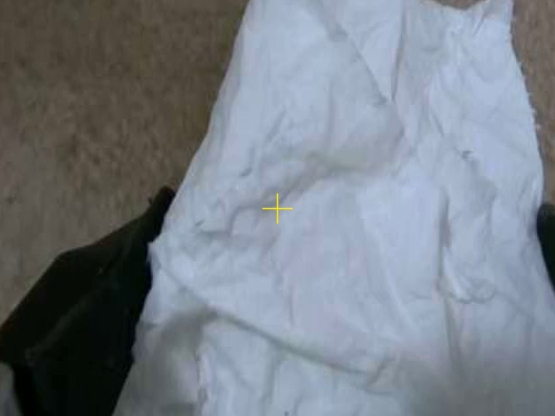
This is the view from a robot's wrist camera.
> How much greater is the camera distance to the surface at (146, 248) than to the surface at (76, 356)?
Compared with the surface at (76, 356), the surface at (146, 248) is farther from the lens by 0.025 metres.
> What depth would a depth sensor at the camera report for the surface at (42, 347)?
The surface at (42, 347) appears at a camera distance of 0.077 metres.
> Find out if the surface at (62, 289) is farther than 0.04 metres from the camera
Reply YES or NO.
YES
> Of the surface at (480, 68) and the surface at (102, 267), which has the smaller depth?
Weighing the surface at (480, 68) against the surface at (102, 267) for camera distance, the nearer is the surface at (102, 267).
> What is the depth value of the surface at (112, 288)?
The picture puts the surface at (112, 288) at a depth of 0.094 metres.
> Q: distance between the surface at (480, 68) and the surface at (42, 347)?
The Euclidean distance from the surface at (480, 68) to the surface at (42, 347) measures 0.119 metres.
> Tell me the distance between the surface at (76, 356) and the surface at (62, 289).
distance from the surface at (76, 356) to the surface at (62, 289) is roughly 0.012 metres
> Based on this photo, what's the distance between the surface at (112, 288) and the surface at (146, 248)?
As the crow flies, the surface at (112, 288) to the surface at (146, 248) is 0.015 metres.
